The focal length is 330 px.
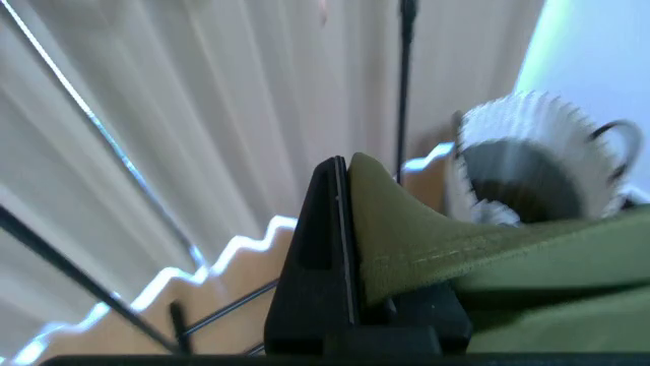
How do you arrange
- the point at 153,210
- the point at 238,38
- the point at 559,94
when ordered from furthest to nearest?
the point at 559,94 > the point at 153,210 > the point at 238,38

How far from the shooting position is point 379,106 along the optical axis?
100.5cm

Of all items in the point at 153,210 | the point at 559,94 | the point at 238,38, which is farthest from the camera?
the point at 559,94

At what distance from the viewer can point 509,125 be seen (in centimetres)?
96.1

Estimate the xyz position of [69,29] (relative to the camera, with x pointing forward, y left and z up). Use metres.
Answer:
(0.584, 0.441, 0.268)

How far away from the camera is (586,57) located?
1026 mm

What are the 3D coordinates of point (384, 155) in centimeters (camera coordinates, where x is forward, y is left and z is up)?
(116.1, -22.9, 9.4)

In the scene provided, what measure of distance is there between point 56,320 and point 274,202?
2.552 feet

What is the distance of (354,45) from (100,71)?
572 mm

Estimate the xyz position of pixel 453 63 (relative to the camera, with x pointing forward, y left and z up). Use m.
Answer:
(1.045, -0.428, 0.375)

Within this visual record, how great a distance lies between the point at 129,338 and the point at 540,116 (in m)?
1.394

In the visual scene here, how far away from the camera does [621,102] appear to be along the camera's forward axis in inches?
39.34

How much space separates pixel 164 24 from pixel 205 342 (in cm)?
86.3

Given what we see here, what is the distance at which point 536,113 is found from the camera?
92.4cm

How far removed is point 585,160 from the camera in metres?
0.789

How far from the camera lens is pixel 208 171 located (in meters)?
0.911

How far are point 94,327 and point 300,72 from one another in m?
1.033

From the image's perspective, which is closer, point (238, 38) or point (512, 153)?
point (238, 38)

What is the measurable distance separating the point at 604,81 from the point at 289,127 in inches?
38.81

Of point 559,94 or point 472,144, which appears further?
point 559,94

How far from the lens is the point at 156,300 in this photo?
110.1 centimetres

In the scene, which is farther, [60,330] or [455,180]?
[60,330]

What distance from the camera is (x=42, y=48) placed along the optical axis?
0.572m
